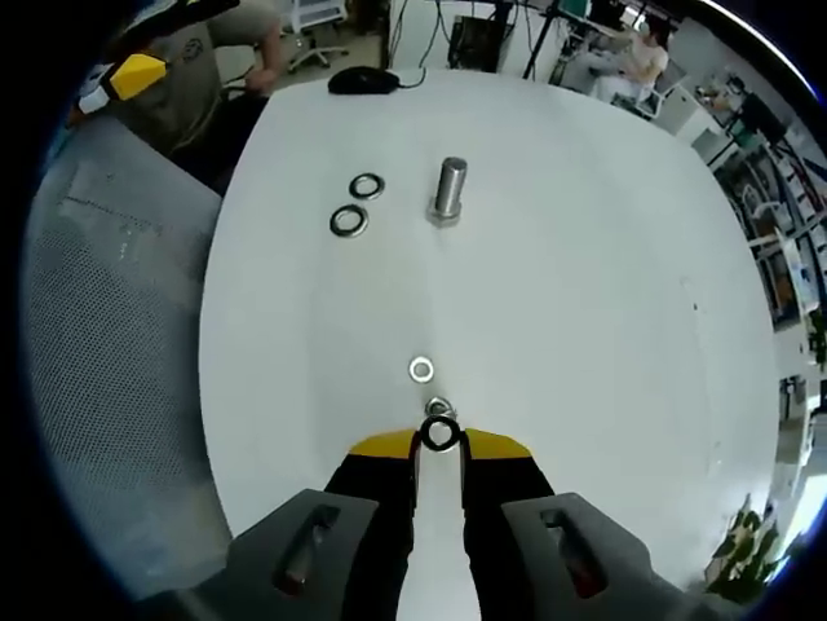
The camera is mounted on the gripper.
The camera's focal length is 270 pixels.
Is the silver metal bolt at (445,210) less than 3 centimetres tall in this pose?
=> No
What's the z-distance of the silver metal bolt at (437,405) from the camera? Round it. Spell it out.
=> Nineteen centimetres
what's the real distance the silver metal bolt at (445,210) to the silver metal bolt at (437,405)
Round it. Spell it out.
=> Sixteen centimetres
